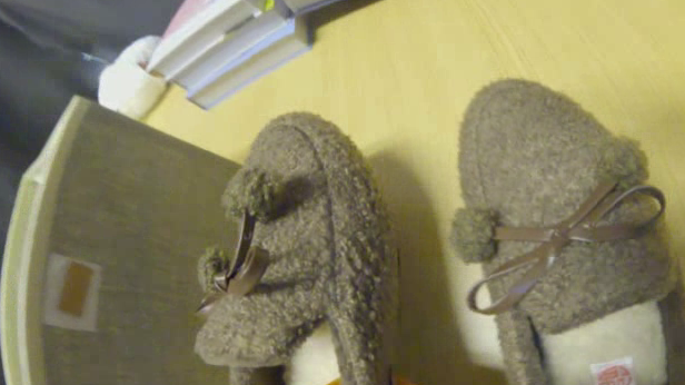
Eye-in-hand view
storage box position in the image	(x=121, y=297)
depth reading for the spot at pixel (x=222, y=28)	13 inches
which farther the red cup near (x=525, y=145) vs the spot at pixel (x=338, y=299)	no red cup in view
